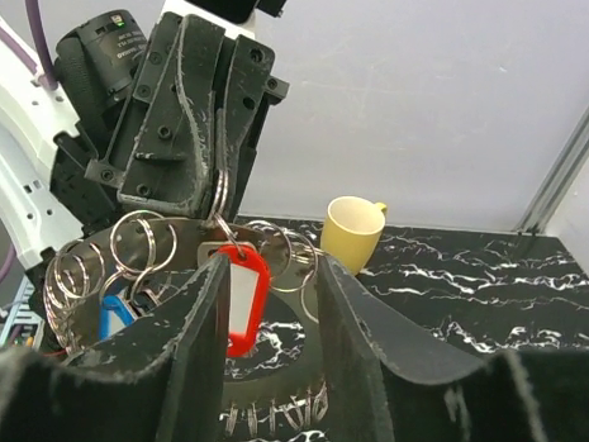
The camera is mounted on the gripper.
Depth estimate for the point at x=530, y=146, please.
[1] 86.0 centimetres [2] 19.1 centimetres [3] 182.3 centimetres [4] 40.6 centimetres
1
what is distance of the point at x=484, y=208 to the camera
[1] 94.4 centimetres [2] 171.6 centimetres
1
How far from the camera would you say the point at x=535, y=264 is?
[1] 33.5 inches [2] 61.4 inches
1
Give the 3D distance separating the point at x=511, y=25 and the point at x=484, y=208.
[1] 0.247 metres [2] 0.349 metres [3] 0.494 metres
2
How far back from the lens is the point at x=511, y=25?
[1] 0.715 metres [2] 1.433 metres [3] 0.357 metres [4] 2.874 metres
1
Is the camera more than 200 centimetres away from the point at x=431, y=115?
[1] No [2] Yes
1
